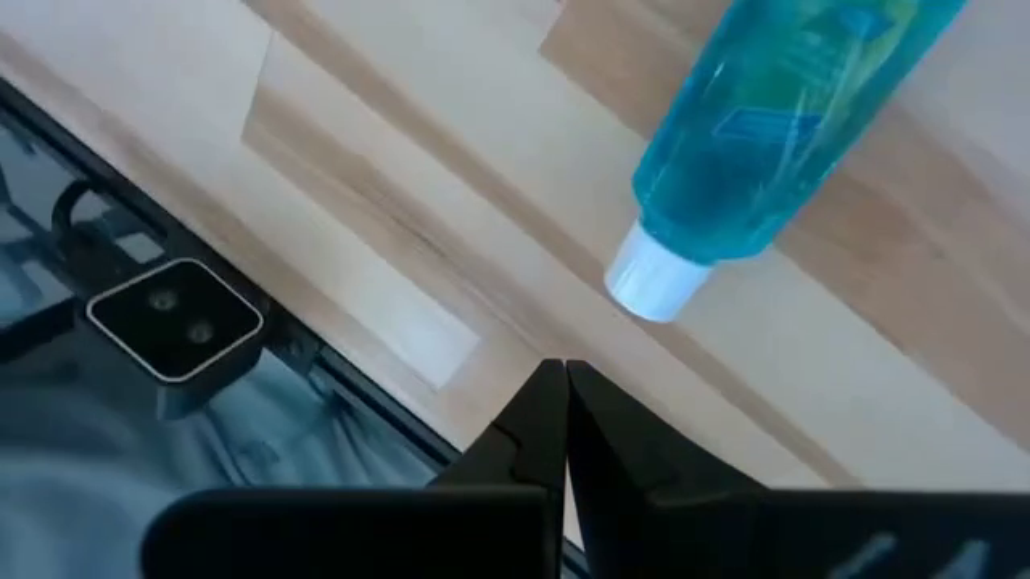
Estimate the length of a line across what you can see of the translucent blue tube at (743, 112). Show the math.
Real size ≈ 3.7 cm
Opposite edges: (691, 70), (825, 178)
Size in pixels = √((825 − 691)² + (178 − 70)²) = 172 px
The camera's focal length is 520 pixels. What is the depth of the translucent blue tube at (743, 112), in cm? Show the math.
Distance = focal length × real size ÷ size in pixels = 520 × 3.7 ÷ 172 = 11.2 cm
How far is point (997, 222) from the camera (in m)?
0.114
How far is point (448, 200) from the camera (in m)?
0.162
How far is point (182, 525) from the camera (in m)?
0.035
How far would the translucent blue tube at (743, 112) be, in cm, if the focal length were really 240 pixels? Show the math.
Distance = focal length × real size ÷ size in pixels = 240 × 3.7 ÷ 172 = 5.2 cm
